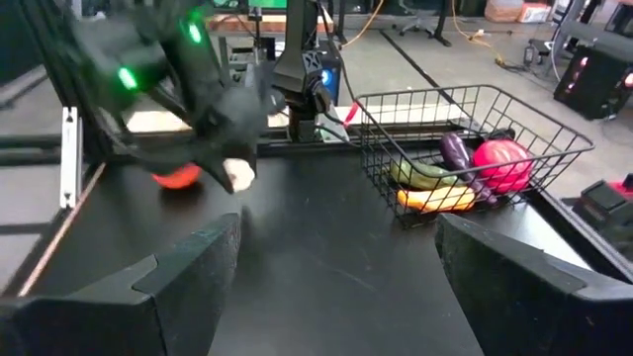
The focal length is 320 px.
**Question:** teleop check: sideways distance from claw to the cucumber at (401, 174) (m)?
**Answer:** right 0.129 meters

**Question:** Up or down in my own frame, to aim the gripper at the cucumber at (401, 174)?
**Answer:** down

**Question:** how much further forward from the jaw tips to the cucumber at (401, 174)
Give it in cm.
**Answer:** about 40.5 centimeters

